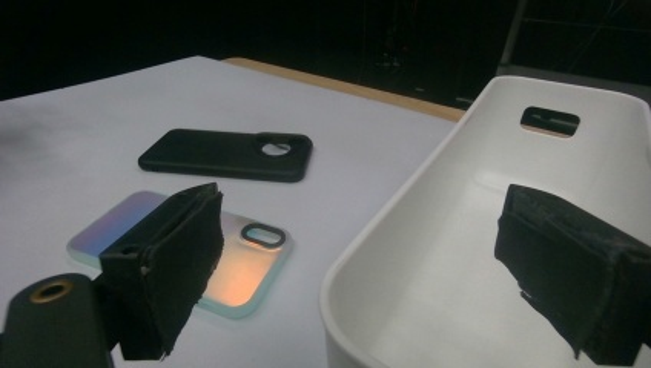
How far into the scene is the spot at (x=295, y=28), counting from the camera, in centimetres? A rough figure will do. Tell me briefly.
The spot at (x=295, y=28) sits 152 centimetres from the camera.
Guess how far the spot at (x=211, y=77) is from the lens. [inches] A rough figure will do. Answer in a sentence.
In camera coordinates, the spot at (x=211, y=77) has a depth of 22 inches.
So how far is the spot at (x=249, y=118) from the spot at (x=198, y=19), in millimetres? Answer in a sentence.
The actual distance between the spot at (x=249, y=118) and the spot at (x=198, y=19) is close to 1105 millimetres.
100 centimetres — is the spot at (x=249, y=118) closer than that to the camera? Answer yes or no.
Yes
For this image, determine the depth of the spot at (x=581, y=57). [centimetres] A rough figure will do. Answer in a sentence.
From the lens, the spot at (x=581, y=57) is about 150 centimetres away.
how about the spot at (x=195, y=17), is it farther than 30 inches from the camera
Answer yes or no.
Yes
